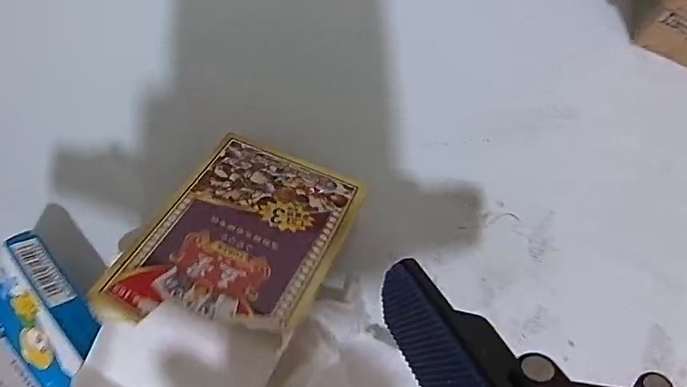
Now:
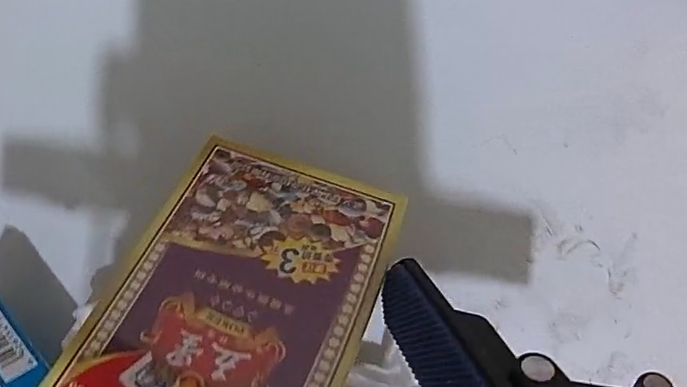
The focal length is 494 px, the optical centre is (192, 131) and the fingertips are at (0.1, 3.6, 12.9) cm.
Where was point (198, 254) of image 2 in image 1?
[214, 206]
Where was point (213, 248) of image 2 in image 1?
[224, 204]
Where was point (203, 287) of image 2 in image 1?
[216, 227]
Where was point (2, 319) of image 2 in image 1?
[50, 263]
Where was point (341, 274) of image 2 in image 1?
[314, 227]
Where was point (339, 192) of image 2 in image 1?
[317, 176]
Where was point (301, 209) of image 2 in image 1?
[289, 184]
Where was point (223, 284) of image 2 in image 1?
[230, 226]
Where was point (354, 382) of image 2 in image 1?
[321, 312]
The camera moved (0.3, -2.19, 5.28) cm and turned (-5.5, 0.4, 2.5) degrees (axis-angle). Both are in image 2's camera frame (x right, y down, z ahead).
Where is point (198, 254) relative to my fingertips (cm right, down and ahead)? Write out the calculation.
In image 1: (214, 206)
Lens distortion: small
Corrected for the turn = (214, 206) rotated by (5.5, -0.4, -2.5) degrees = (213, 157)
Disparity in y = 157 - 254 = -97 px
Pixels from centre = 157 - 131 = 26 px
Depth = (focal length × move down - pixels from centre × move ahead) / disparity = (494 × (-2.19) - 26 × 5.28) / (-97) = (-1081.86 - 137.28) / (-97) = -1219.14 / (-97) = 12.6 cm
Right of the camera = (x - centre x) × depth / focal length = (198 - 192) × 12.6 / 494 = 0.2 cm
Down from the camera = (y - centre y) × depth / focal length = (254 - 131) × 12.6 / 494 = 3.1 cm
From the fingertips = (right, down, depth) - fingertips = (0.2, 3.1, 12.6) - (0.1, 3.6, 12.9) = (0.1, -0.5, -0.3) cm
Between the fingers? yes
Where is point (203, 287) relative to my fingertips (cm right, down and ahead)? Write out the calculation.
In image 1: (216, 227)
Lens distortion: small
Corrected for the turn = (216, 227) rotated by (5.5, -0.4, -2.5) degrees = (215, 177)
Disparity in y = 177 - 287 = -110 px
Pixels from centre = 177 - 131 = 46 px
Depth = (focal length × move down - pixels from centre × move ahead) / disparity = (494 × (-2.19) - 46 × 5.28) / (-110) = (-1081.86 - 242.88) / (-110) = -1324.74 / (-110) = 12.0 cm
Right of the camera = (x - centre x) × depth / focal length = (203 - 192) × 12.0 / 494 = 0.3 cm
Down from the camera = (y - centre y) × depth / focal length = (287 - 131) × 12.0 / 494 = 3.8 cm
From the fingertips = (right, down, depth) - fingertips = (0.3, 3.8, 12.0) - (0.1, 3.6, 12.9) = (0.2, 0.2, -0.9) cm
Between the fingers? yes
